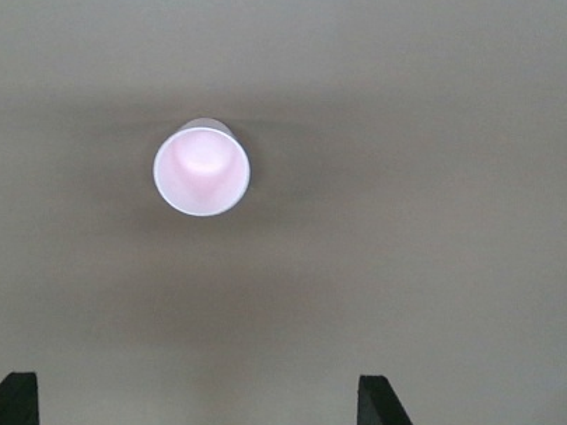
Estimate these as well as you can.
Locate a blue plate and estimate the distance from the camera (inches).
I can't see the blue plate here.
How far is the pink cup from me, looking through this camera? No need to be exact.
roughly 20 inches
